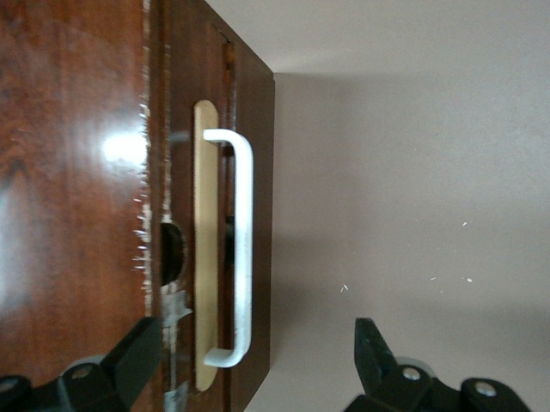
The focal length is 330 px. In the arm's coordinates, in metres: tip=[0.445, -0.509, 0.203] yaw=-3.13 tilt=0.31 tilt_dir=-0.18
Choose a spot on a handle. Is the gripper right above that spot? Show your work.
Handle: pixel (241, 249)
Spot straight below the gripper: (327, 259)
Error right in the image ≈ -0.032 m
Error up in the image ≈ 0.034 m
Image right, in the arm's axes = (cos(yaw), sin(yaw)) = (cos(-3.13), sin(-3.13)) = (-1.000, -0.012)
Image up, in the arm's axes = (-sin(yaw), cos(yaw)) = (0.012, -1.000)
Move = error right * image right + error up * image up = -0.032 * (-1.000, -0.012) + 0.034 * (0.012, -1.000) = (0.032, -0.034) m
Target = tip + move = (0.445, -0.509) + (0.032, -0.034) = (0.477, -0.543) m
Length of the move = sqrt(0.032^2 + (-0.034)^2) = 0.047 m
Lined up (within 0.02 m)? 0.047 >= 0.02, so no
